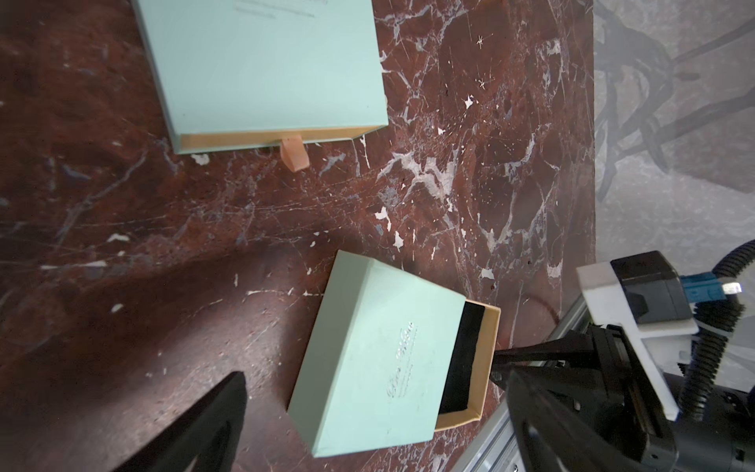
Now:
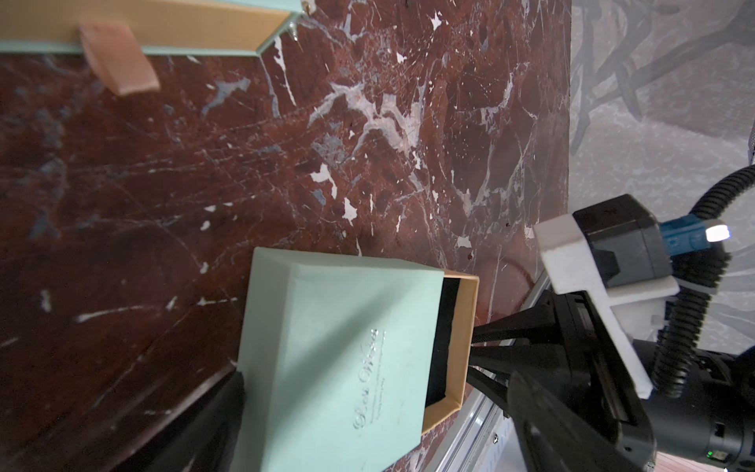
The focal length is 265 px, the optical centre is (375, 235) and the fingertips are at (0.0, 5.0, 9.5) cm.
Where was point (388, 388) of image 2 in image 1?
[414, 374]
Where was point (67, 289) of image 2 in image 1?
[245, 275]
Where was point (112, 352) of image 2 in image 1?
[259, 317]
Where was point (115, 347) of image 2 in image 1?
[261, 314]
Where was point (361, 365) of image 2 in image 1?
[398, 346]
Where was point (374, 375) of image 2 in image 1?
[406, 359]
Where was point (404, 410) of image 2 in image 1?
[423, 400]
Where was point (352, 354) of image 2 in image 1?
[393, 333]
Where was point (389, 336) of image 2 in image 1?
[420, 332]
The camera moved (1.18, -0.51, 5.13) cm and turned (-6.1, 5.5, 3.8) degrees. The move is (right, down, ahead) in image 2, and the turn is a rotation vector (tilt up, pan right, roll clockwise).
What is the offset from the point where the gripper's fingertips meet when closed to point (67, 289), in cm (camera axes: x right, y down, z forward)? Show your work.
Match in image 1: (245, 275)
Lens distortion: small
With the camera's turn undone = (245, 275) rotated by (6.1, -5.5, -3.8) degrees = (216, 258)
Disparity in x = 216 − 67 = 149 px
Pixels from centre = 216 − 375 = -159 px
Depth = (focal length × move right − pixels from centre × move ahead) / disparity = (265 × 1.18 − (-159) × 5.13) / 149 = (312.7 − (-815.67)) / 149 = 1128.37 / 149 = 7.6 cm
Right of the camera = (x − centre x) × depth / focal length = (67 − 375) × 7.6 / 265 = -8.8 cm
Down from the camera = (y − centre y) × depth / focal length = (289 − 235) × 7.6 / 265 = 1.5 cm
From the fingertips = (right, down, depth) − fingertips = (-8.8, 1.5, 7.6) − (0.0, 5.0, 9.5) = (-8.8, -3.5, -1.9) cm
Would closing now pinch that exact spot? no
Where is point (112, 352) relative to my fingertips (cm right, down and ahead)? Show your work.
Match in image 1: (259, 317)
Lens distortion: small
With the camera's turn undone = (259, 317) rotated by (6.1, -5.5, -3.8) degrees = (236, 298)
Disparity in x = 236 − 112 = 124 px
Pixels from centre = 236 − 375 = -139 px
Depth = (focal length × move right − pixels from centre × move ahead) / disparity = (265 × 1.18 − (-139) × 5.13) / 124 = (312.7 − (-713.07)) / 124 = 1025.77 / 124 = 8.3 cm
Right of the camera ≈ -8.3 cm
Down from the camera ≈ 3.5 cm
From the fingertips = (right, down, depth) − fingertips = (-8.3, 3.5, 8.3) − (0.0, 5.0, 9.5) = (-8.3, -1.5, -1.2) cm
Would closing now pinch that exact spot? no
